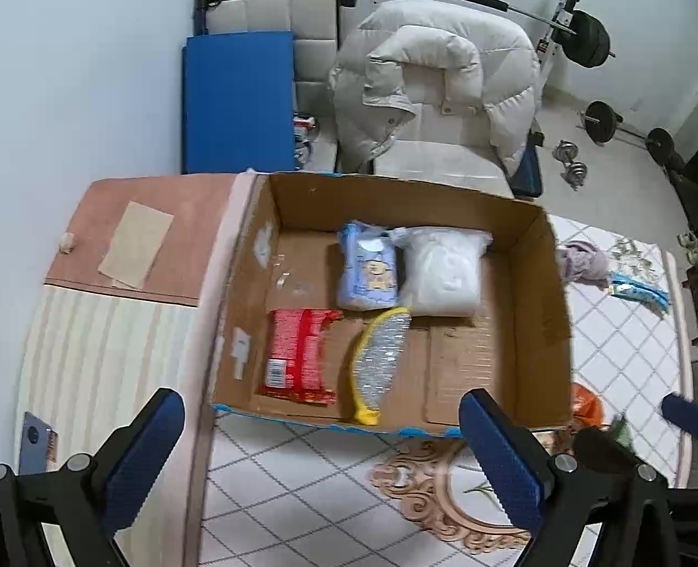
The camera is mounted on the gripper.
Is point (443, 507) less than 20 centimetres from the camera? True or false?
False
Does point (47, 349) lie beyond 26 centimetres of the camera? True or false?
True
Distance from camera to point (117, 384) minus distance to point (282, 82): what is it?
Approximately -39.1 centimetres
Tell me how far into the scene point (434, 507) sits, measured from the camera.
Approximately 31.5 centimetres
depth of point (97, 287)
Approximately 39.9 centimetres
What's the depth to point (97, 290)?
Approximately 39.7 centimetres
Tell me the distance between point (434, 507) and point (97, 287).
Approximately 54.3 centimetres
